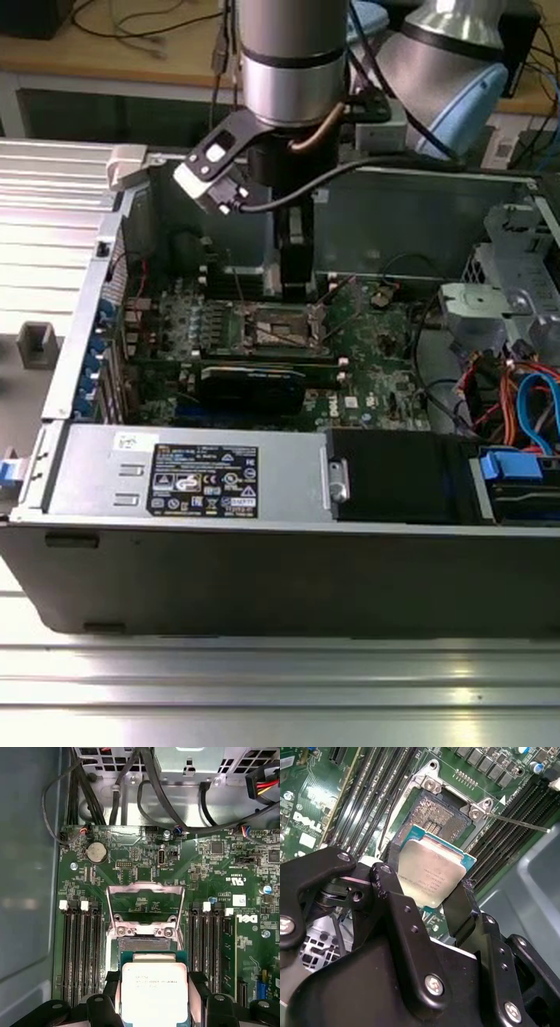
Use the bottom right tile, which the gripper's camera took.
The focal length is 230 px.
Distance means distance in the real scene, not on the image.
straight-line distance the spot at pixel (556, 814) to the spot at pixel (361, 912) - 19.1 centimetres
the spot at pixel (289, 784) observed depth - 18.5 centimetres
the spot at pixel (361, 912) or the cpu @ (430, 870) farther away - The cpu @ (430, 870)
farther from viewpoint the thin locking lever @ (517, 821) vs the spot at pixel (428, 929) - The spot at pixel (428, 929)
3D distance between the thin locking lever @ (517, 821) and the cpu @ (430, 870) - 7.1 centimetres
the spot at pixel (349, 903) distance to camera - 10.2 centimetres
